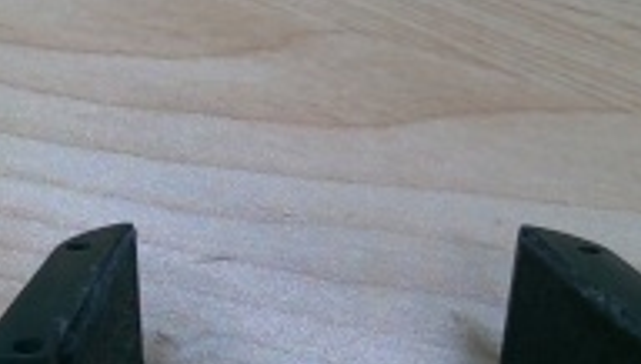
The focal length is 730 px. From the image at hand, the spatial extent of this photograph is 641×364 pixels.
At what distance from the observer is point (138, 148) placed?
0.128 meters

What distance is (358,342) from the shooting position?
0.110 metres

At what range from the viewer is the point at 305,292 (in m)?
0.114

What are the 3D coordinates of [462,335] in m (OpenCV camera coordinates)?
(0.022, 0.024, 0.112)

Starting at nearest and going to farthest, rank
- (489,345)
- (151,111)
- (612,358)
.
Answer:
(612,358)
(489,345)
(151,111)

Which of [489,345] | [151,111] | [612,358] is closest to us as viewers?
[612,358]

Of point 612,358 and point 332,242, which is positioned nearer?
point 612,358

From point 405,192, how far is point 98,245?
0.058 meters

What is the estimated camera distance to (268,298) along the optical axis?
0.371 feet

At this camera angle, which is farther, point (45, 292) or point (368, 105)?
point (368, 105)

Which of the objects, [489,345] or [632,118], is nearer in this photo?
[489,345]

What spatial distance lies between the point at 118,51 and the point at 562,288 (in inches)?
3.78

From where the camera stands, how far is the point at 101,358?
0.244 ft

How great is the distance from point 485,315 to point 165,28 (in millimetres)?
82

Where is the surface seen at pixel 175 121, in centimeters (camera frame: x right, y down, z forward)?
(-2.7, -1.1, 13.2)

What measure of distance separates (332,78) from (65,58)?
0.169ft

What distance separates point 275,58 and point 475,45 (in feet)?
0.129

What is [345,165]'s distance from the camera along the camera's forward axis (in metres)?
0.129

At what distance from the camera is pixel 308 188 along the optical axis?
4.95 inches

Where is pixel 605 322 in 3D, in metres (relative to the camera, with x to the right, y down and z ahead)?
(0.029, 0.014, 0.075)

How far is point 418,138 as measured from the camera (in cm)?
13.4

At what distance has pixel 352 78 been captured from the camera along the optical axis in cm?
14.1

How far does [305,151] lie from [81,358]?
0.229 feet
